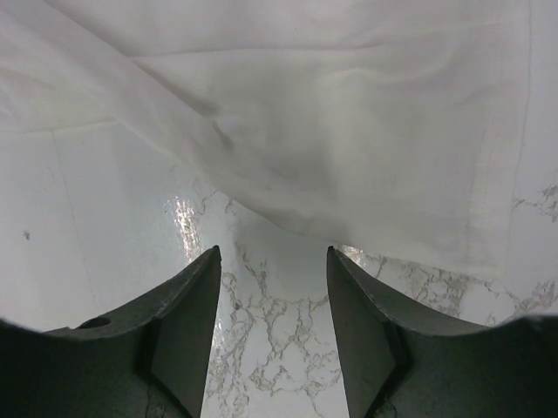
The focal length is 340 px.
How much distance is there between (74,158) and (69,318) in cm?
8.6

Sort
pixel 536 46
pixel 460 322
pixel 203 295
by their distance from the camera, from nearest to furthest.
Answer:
pixel 460 322 → pixel 203 295 → pixel 536 46

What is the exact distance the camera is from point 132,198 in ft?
0.566

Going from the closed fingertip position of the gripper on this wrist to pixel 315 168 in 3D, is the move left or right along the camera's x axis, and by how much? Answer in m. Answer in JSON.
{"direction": "right", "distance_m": 0.020}

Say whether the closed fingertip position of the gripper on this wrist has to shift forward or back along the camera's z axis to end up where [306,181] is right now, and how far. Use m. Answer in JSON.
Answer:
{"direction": "forward", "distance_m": 0.019}

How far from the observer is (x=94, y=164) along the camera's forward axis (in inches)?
6.74

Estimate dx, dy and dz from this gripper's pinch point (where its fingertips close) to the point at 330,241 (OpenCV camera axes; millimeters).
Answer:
(29, -5, 23)

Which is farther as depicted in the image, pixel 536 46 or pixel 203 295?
pixel 536 46

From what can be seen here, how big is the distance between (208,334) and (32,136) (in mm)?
138

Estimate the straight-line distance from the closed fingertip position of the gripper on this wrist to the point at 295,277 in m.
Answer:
0.031

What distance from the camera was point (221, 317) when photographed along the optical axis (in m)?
0.178

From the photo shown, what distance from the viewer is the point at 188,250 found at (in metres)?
0.175

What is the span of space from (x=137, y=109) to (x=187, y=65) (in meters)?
0.033

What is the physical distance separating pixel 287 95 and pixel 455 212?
0.330 ft

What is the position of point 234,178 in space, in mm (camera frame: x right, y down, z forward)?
(-21, -16, 169)

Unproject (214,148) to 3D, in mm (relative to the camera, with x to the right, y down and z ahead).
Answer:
(-31, -30, 168)

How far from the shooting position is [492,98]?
0.160 meters

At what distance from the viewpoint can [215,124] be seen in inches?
6.56

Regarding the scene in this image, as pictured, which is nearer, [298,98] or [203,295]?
[203,295]

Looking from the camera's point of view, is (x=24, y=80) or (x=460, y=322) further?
(x=24, y=80)

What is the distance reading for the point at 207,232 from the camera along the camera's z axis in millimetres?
173

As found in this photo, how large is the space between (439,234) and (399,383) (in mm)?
123

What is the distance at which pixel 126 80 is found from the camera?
16.6cm

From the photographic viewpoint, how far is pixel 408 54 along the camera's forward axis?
159 mm

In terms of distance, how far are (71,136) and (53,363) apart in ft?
0.515

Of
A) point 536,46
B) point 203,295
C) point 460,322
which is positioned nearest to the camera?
point 460,322

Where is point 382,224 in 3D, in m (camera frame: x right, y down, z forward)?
(0.052, 0.007, 0.170)
